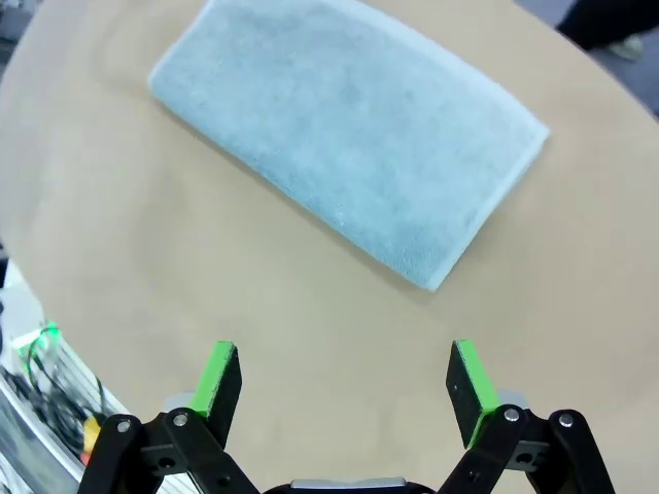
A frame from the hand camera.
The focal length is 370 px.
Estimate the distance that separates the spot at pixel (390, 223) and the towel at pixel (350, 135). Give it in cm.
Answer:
8.0 cm
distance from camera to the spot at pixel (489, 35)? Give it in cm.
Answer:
26.4 cm
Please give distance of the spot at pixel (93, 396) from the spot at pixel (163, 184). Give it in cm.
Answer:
51.7 cm
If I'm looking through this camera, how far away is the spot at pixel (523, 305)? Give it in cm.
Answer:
27.7 cm
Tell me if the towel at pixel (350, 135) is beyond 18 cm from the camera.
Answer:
yes
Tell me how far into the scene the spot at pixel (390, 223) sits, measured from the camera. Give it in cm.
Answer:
29.5 cm
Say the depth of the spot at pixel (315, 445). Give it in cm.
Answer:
32.9 cm
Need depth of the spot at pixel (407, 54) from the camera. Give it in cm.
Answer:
28.0 cm
